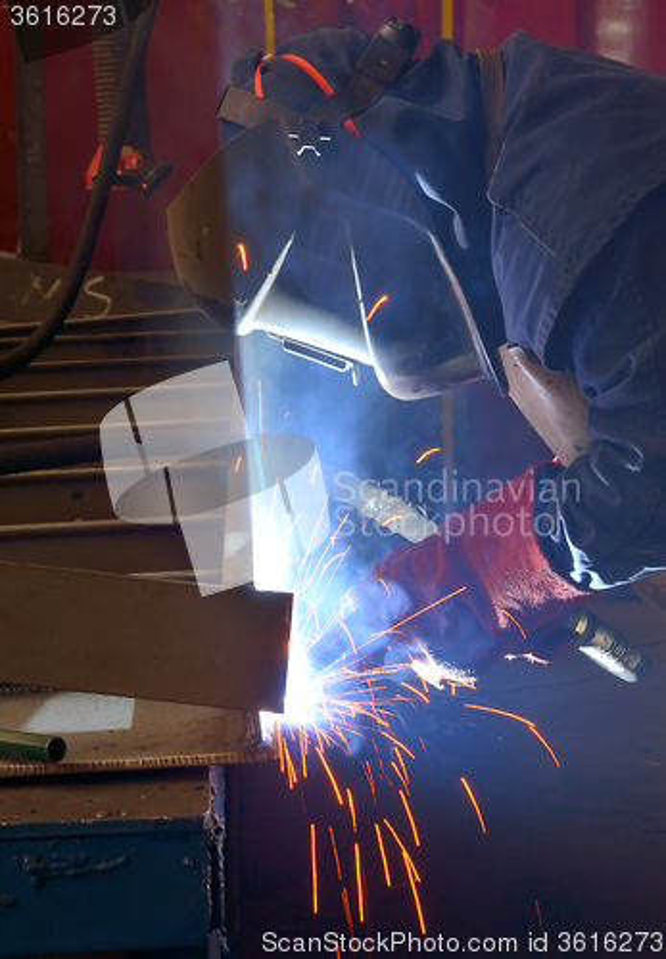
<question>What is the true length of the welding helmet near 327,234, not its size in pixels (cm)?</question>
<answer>33.0 cm</answer>
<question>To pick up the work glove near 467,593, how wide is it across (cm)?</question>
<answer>14.0 cm</answer>
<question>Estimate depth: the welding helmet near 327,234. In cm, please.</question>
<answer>89.5 cm</answer>
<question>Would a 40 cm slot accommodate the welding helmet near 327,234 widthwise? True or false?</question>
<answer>true</answer>
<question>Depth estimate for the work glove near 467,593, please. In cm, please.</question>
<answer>92.6 cm</answer>
